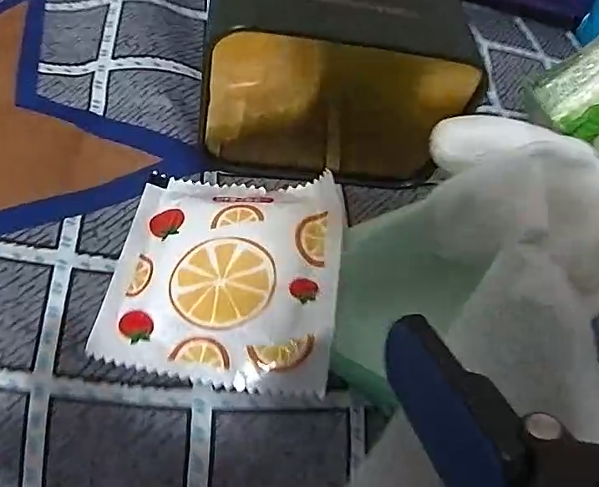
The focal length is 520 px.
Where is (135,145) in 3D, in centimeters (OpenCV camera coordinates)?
(-5.4, -3.2, 16.1)

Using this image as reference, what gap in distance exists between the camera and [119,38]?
178 mm

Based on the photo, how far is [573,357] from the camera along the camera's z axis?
0.433 ft

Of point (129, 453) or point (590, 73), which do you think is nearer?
point (129, 453)

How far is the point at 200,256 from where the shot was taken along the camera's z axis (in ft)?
0.460

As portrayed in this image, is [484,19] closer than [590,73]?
No

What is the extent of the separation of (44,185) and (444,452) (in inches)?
5.34

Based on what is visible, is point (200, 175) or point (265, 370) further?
point (200, 175)

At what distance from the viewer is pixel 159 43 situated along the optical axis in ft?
0.587

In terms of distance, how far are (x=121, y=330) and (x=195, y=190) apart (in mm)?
49

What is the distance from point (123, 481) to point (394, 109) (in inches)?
4.91

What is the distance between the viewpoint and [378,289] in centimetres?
14.1

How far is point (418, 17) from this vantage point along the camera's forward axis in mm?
129

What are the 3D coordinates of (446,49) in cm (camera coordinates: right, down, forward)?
(4.1, -4.9, 12.6)

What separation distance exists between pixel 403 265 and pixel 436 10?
0.236 feet

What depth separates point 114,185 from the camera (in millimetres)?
153

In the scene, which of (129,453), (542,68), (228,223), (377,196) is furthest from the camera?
(542,68)

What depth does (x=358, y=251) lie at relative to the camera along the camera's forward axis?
13.9 cm

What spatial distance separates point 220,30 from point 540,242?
0.102 m

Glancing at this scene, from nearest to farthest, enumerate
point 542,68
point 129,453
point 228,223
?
point 129,453 → point 228,223 → point 542,68

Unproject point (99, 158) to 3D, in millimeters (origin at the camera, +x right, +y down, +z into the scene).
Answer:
(-64, -27, 156)

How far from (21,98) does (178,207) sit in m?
0.075

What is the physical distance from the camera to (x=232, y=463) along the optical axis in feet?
0.413
